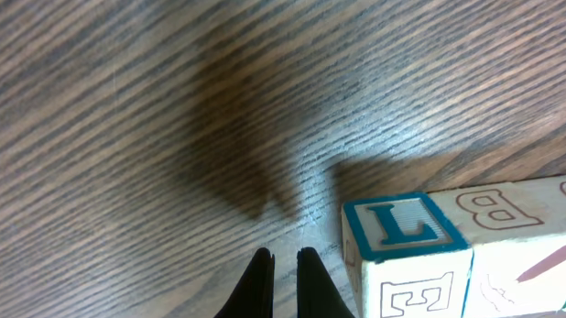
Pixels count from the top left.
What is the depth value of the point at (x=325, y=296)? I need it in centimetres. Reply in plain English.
The z-distance from the camera to the point at (x=325, y=296) is 6.3 centimetres.
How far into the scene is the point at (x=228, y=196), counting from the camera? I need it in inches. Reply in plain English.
The point at (x=228, y=196) lies at roughly 4.1 inches from the camera.
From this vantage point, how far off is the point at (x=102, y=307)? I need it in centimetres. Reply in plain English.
Along the camera's viewing axis, the point at (x=102, y=307) is 12.4 centimetres out.
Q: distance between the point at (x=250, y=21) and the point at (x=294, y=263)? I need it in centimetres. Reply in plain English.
From the point at (x=250, y=21) to the point at (x=294, y=263) it is 8.7 centimetres.
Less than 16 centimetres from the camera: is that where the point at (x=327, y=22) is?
Yes
